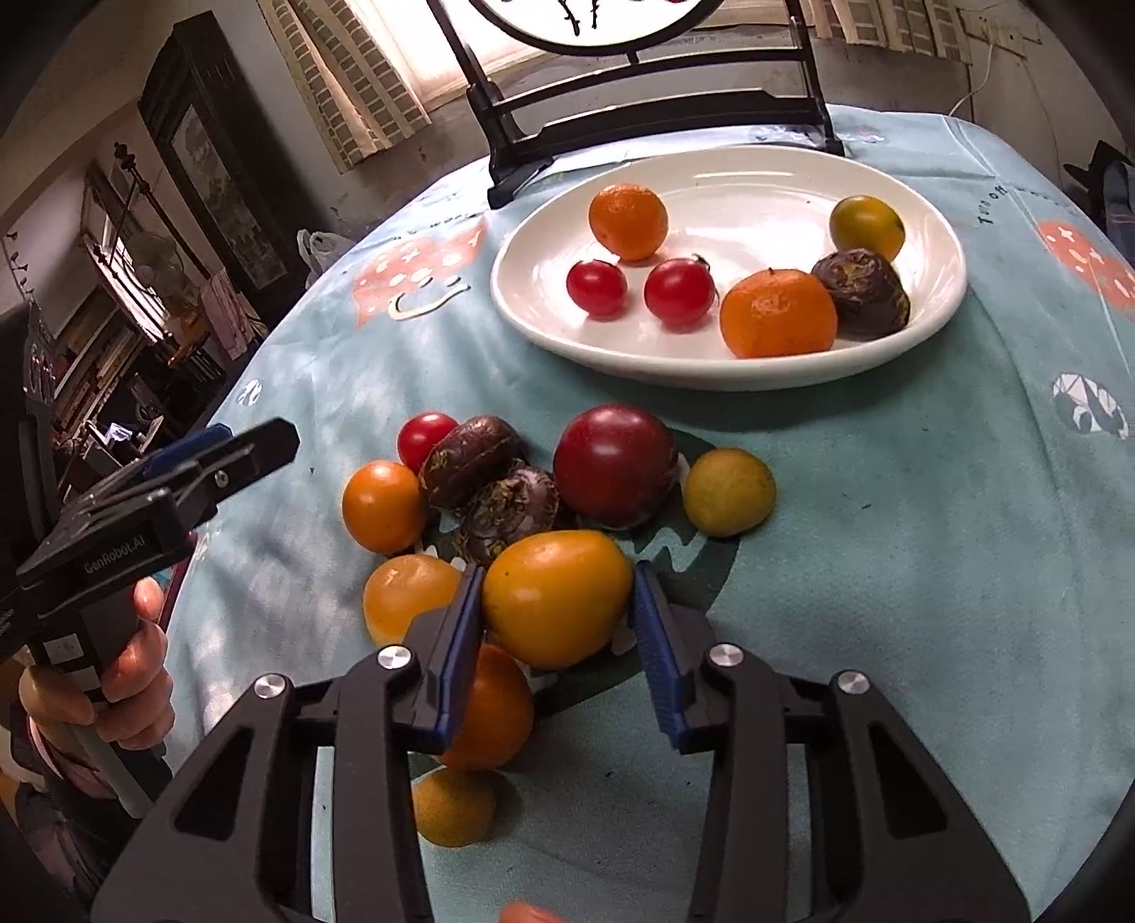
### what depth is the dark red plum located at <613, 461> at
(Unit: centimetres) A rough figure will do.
12 cm.

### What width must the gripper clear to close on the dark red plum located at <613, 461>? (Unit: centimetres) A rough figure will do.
4 cm.

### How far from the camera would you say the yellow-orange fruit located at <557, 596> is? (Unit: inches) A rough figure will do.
4 in.

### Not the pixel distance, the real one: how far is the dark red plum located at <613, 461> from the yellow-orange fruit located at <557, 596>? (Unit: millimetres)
42 mm.

